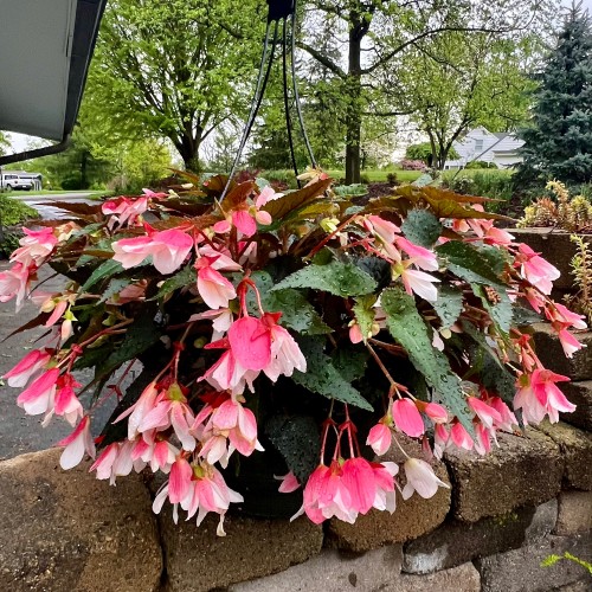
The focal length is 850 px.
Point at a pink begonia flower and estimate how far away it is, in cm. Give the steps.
Position in the image: (201, 496)
Endpoints: (154, 499), (239, 494)
Span in the image = sqrt((239 - 154)**2 + (499 - 494)**2) = 85 px
True span ~ 6.6 cm
Depth = focal length * true span / span in the image = 850 * 6.6 / 85 = 66.0 cm
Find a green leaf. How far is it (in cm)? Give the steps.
Position in the image: (424, 352)
Endpoints: (386, 290), (473, 432)
Span in the image = sqrt((473 - 386)**2 + (432 - 290)**2) = 167 px
True span ~ 12.8 cm
Depth = focal length * true span / span in the image = 850 * 12.8 / 167 = 65.1 cm
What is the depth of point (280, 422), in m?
0.666
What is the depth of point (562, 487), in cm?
74.7
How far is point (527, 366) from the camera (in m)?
0.671
